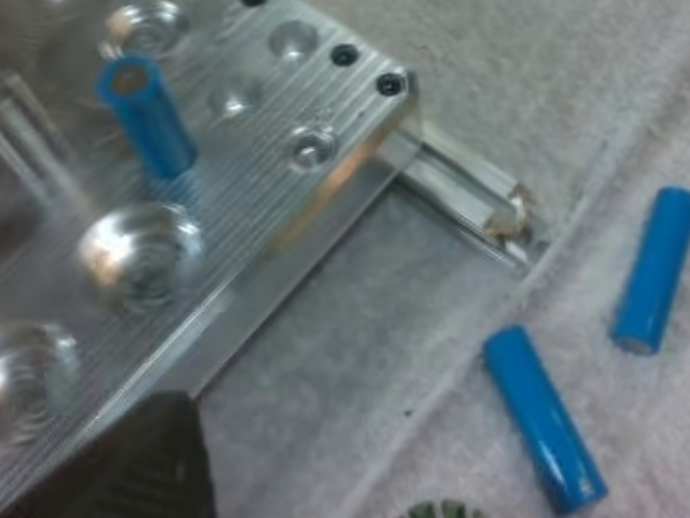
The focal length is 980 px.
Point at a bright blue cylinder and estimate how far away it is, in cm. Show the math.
Position in the image: (131, 87)
Endpoints: (125, 128), (172, 104)
Span in the image = √((172 - 125)² + (128 - 104)²) = 53 px
Physical span ≈ 1.6 cm
Depth = focal length · physical span / span in the image = 980 · 1.6 / 53 = 29.6 cm
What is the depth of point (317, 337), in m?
0.367
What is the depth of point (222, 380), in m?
0.359
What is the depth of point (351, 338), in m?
0.367
